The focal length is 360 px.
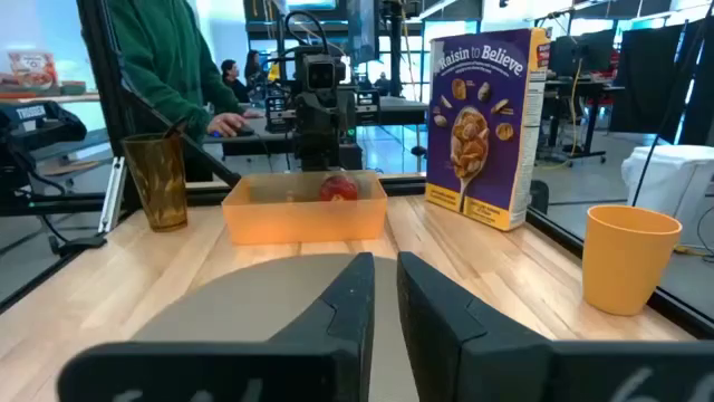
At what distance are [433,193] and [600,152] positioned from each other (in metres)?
5.161

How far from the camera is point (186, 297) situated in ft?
1.369

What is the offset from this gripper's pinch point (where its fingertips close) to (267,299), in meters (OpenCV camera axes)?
(-0.111, 0.092, 0.302)

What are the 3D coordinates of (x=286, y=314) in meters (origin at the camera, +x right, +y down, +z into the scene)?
(-0.074, 0.120, 0.388)

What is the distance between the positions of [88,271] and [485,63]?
2.164ft

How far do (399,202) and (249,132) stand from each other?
649 mm

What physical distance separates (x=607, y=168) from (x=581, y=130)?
0.738 metres

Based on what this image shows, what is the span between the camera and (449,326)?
6.4 centimetres

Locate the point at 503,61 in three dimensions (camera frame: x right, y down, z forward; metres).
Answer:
(0.224, -0.212, 0.539)

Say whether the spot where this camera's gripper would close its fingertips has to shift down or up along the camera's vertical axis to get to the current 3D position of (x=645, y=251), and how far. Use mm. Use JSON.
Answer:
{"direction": "down", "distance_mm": 29}

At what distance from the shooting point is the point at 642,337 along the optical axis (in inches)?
13.76

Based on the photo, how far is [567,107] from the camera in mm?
4798

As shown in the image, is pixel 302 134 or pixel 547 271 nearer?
pixel 547 271

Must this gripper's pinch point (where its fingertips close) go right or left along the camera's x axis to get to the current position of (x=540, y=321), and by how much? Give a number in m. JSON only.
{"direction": "right", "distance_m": 0.185}

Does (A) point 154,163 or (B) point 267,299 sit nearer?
(B) point 267,299

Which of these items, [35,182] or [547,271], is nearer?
[547,271]

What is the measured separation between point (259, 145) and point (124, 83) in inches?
20.72

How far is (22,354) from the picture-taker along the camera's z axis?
1.126 feet

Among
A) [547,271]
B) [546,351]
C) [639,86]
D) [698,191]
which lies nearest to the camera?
[546,351]

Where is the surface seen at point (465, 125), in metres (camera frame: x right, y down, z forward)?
(0.193, -0.134, 0.626)

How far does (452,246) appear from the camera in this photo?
1.793 ft

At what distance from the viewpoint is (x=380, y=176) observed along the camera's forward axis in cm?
85.5

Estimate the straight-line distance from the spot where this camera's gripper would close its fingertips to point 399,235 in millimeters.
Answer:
485

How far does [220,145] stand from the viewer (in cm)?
117.5

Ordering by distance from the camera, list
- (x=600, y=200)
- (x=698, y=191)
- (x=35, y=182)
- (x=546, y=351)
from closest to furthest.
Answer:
1. (x=546, y=351)
2. (x=35, y=182)
3. (x=698, y=191)
4. (x=600, y=200)

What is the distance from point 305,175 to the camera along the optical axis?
2.305 feet

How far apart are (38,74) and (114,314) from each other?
10.602ft
